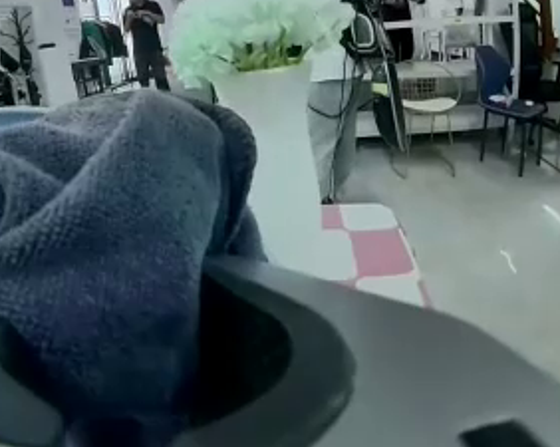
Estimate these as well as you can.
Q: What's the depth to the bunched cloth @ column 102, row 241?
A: In camera coordinates, the bunched cloth @ column 102, row 241 has a depth of 0.06 m.
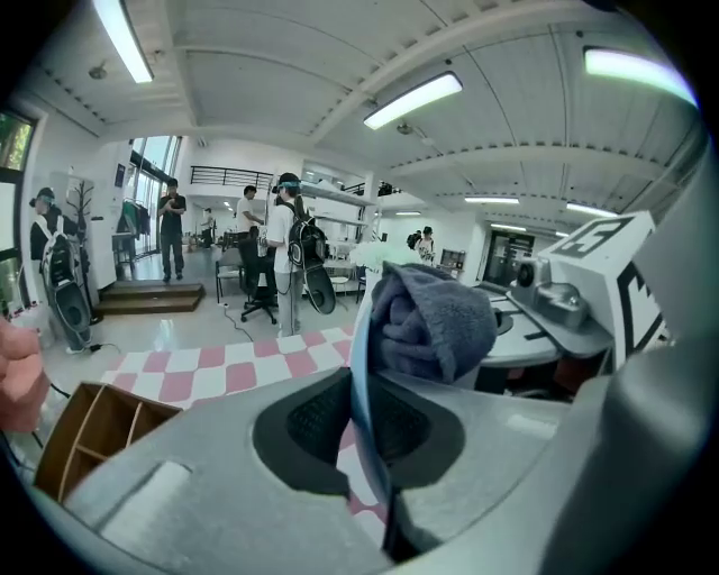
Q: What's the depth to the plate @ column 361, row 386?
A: In camera coordinates, the plate @ column 361, row 386 has a depth of 0.09 m.
